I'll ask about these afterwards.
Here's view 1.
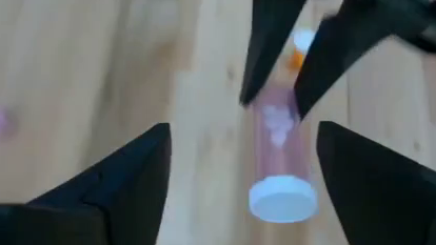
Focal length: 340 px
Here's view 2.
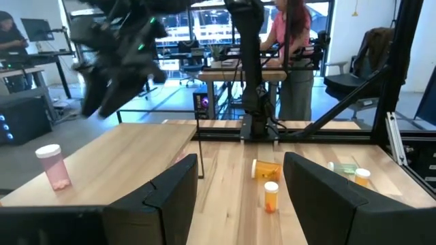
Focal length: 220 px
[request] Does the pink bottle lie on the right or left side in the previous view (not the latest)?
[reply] right
